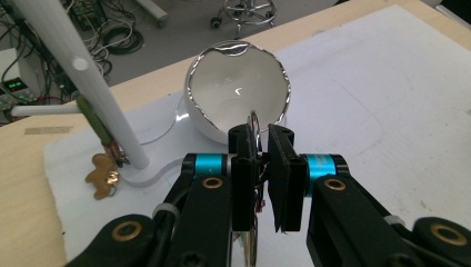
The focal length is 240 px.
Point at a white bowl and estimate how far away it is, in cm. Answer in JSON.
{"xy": [238, 82], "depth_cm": 35.4}
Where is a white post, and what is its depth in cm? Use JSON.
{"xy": [44, 13], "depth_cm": 13.5}
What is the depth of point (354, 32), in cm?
51.3
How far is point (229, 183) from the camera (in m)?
0.07
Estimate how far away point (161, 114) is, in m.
0.37
